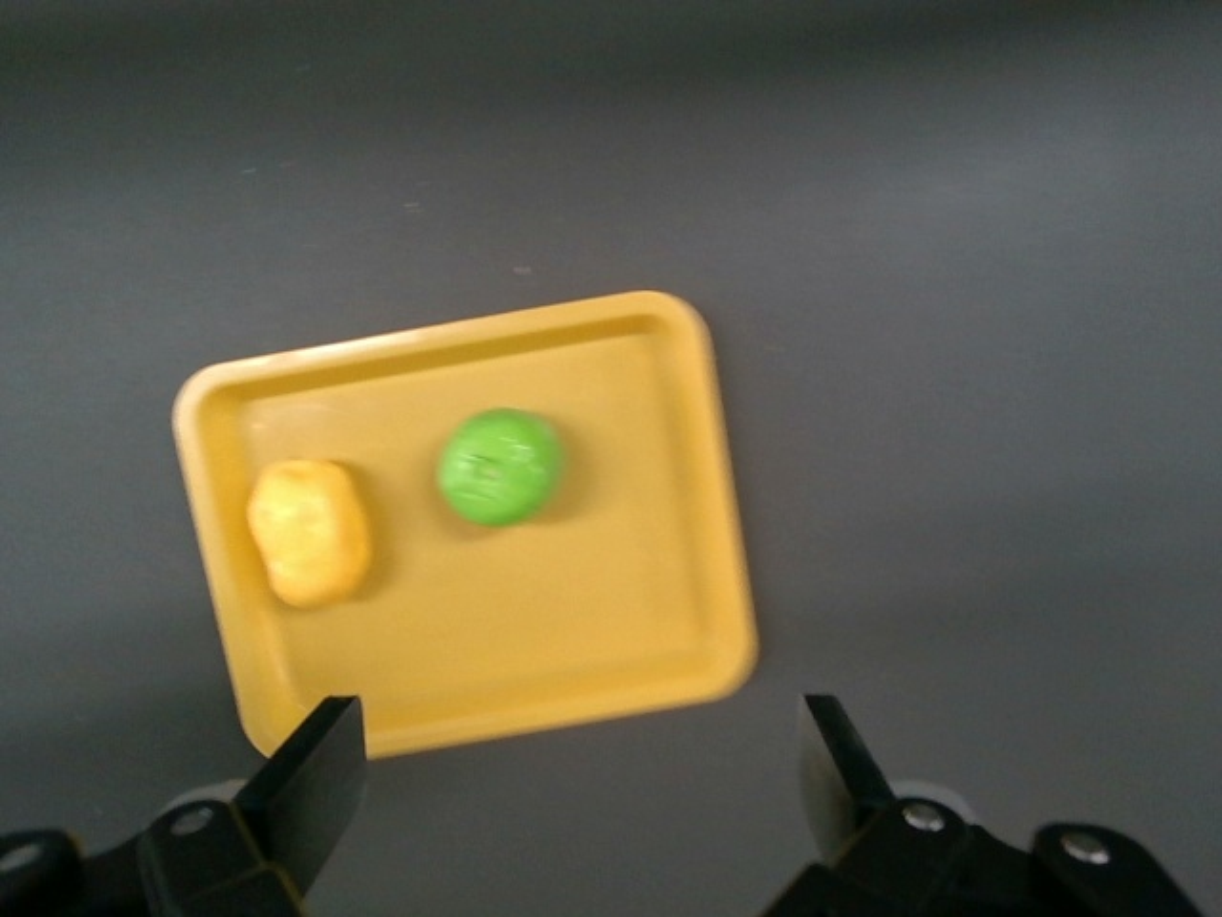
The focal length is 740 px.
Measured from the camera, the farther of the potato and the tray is the tray.
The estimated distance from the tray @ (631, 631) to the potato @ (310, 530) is 21 centimetres.
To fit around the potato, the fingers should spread 7 centimetres.
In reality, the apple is 7 centimetres wide.
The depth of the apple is 42 centimetres.
